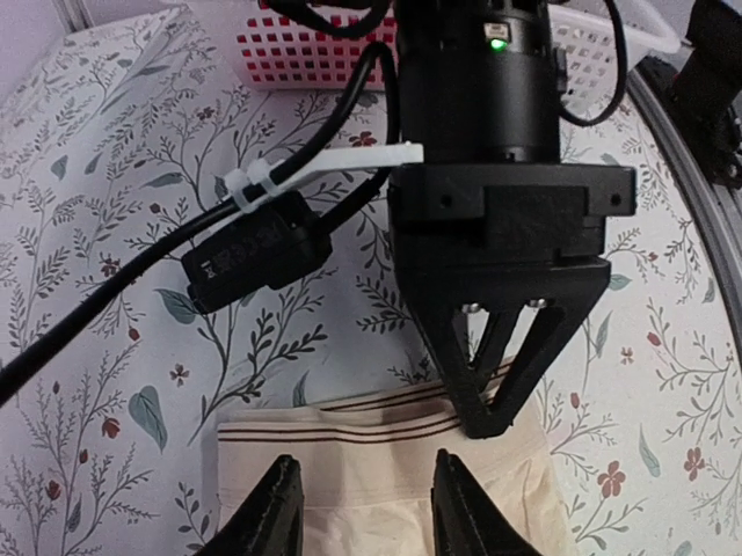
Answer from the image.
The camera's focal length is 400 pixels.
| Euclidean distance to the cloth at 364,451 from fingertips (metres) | 0.065 |
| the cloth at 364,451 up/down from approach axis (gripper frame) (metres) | 0.047 down |
